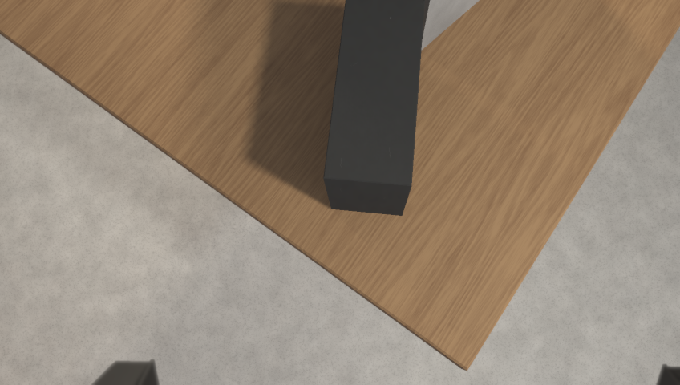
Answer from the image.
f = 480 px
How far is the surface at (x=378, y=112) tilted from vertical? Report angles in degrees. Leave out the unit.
90
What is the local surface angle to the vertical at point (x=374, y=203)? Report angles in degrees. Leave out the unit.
0
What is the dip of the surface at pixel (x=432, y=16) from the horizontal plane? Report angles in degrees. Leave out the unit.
90
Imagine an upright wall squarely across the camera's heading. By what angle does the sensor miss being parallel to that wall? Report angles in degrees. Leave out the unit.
73
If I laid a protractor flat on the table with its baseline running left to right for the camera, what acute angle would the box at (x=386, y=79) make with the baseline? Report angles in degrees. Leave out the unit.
84
